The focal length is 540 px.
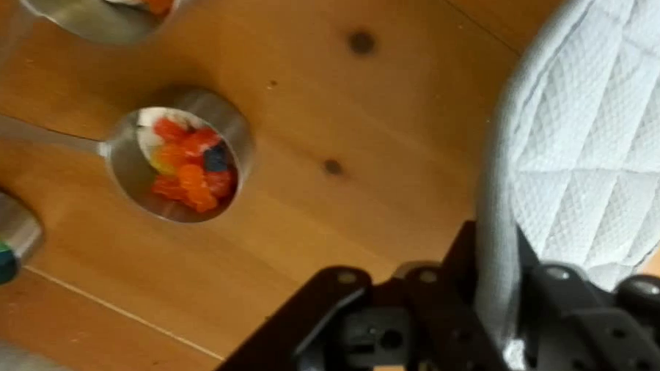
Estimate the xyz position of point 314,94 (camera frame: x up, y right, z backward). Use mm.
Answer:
(50, -8, -300)

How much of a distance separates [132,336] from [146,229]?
105 millimetres

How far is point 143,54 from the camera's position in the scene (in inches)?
11.97

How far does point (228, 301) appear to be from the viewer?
0.391 meters

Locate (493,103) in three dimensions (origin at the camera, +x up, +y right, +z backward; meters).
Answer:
(0.045, 0.089, -0.286)

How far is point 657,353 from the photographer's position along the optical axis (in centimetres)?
8.7

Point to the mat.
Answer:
[598,151]

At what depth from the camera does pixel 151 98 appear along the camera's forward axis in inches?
12.50

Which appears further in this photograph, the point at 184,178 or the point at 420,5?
the point at 184,178

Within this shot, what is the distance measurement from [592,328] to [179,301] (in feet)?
1.129

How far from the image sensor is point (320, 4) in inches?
10.83

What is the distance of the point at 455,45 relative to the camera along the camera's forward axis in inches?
10.78

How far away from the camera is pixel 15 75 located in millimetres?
323

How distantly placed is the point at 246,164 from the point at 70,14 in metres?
0.110

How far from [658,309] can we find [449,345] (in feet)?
0.163

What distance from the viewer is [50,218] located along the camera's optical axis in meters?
0.374

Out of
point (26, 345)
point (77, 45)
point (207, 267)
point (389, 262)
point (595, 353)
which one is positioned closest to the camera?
point (595, 353)
